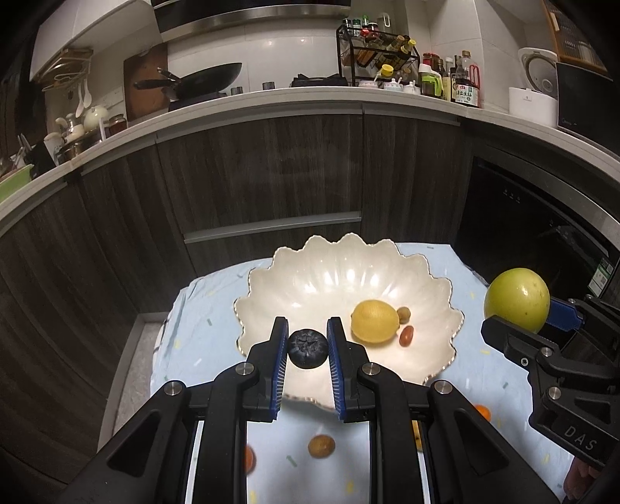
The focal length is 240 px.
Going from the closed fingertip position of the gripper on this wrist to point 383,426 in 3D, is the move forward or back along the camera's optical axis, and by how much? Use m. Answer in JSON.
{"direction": "back", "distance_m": 0.078}

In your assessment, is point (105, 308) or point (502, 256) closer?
point (502, 256)

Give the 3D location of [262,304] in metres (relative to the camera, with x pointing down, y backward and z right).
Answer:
(0.056, -0.318, -0.061)

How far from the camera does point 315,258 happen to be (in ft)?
1.259

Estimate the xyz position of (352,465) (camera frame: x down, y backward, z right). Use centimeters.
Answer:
(20.5, -17.5, 4.5)

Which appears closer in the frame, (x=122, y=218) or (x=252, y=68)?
(x=122, y=218)

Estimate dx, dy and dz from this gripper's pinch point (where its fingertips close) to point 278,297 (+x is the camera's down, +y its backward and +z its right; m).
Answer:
(0.014, -0.214, -0.042)

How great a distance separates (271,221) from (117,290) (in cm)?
70.5

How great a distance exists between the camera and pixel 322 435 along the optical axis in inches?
7.57

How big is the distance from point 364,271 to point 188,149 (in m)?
0.558

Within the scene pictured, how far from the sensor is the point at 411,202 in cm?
73.2

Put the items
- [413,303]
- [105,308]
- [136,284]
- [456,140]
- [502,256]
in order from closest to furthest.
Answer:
[413,303] → [502,256] → [456,140] → [105,308] → [136,284]

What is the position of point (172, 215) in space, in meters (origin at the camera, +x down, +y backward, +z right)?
(-0.150, -0.649, -0.423)

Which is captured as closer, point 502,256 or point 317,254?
point 317,254

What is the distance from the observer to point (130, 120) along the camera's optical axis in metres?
0.788

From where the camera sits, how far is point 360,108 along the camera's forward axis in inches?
21.22

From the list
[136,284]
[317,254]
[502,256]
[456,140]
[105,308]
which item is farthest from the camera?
[136,284]

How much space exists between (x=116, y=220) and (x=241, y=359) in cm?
71.0

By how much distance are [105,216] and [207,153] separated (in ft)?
1.471

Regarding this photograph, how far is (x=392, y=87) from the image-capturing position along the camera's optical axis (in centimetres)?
69.5

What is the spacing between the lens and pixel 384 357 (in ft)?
0.902

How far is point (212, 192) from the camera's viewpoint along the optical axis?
2.070 feet

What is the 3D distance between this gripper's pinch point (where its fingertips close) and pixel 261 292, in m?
0.204

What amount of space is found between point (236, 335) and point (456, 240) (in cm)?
85.2

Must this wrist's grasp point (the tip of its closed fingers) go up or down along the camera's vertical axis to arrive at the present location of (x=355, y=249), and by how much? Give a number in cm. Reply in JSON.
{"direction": "up", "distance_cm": 5.8}

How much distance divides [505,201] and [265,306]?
2.331 feet

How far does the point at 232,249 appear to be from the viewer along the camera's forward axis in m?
0.750
